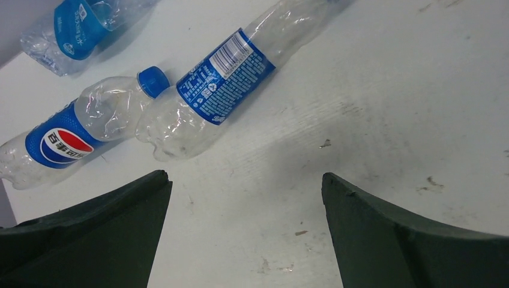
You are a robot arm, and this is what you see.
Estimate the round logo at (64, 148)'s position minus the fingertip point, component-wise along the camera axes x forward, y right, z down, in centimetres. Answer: [13.1, -20.0, -1.6]
